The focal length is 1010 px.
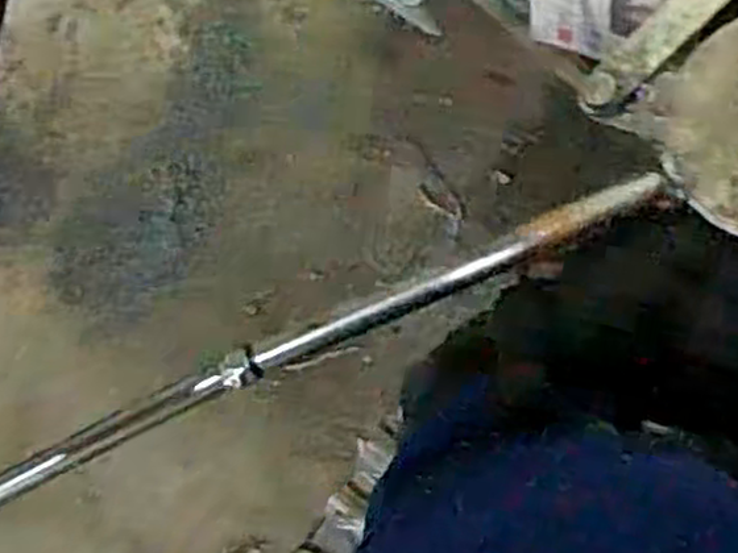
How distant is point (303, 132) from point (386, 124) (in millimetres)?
115

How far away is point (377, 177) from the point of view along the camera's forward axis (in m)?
1.412

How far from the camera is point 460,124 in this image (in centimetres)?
138.6

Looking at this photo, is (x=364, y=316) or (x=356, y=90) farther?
(x=356, y=90)

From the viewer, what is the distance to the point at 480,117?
1.378 meters

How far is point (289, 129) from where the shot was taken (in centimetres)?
137.9

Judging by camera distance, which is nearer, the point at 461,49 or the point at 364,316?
the point at 364,316

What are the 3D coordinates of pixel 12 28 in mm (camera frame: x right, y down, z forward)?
(-470, -328, 1353)

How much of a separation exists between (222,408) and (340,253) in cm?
27.6

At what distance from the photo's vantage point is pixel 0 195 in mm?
1284

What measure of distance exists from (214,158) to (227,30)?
0.181 m

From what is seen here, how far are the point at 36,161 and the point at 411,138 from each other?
0.495 meters

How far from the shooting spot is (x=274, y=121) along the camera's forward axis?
1.370m

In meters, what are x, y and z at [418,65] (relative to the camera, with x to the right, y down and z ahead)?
(0.068, -0.289, 1.375)

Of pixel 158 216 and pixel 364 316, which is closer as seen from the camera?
pixel 364 316

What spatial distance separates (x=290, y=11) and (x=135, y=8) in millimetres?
222

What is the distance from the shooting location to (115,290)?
1345 millimetres

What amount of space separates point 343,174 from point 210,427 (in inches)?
15.41

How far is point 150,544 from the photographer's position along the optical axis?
1382mm

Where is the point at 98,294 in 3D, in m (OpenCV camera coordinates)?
(-0.355, 0.023, 1.337)

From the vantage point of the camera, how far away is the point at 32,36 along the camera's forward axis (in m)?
1.373
